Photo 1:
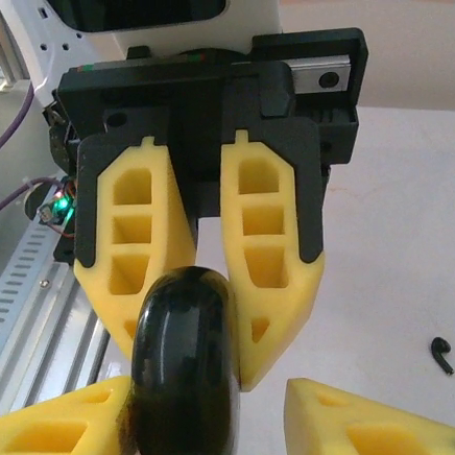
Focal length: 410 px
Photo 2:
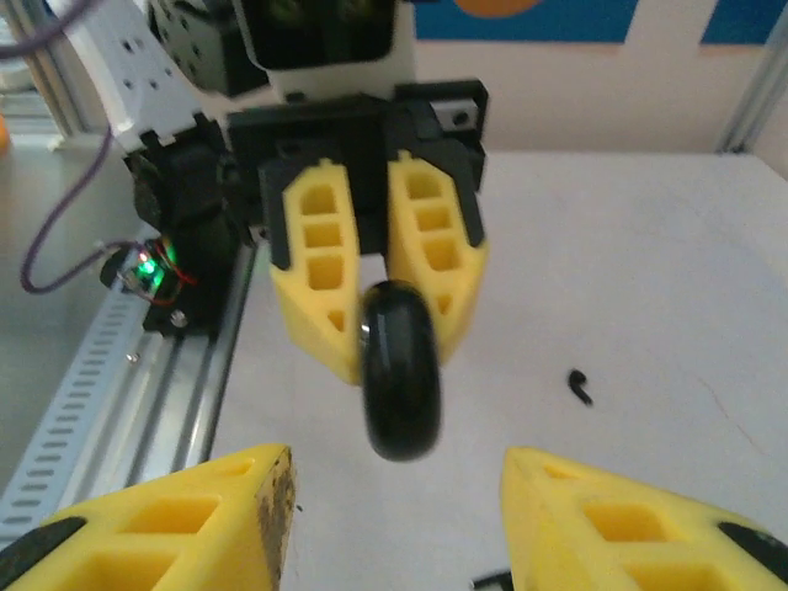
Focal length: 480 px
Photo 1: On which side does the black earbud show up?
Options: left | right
right
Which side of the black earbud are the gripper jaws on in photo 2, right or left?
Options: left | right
left
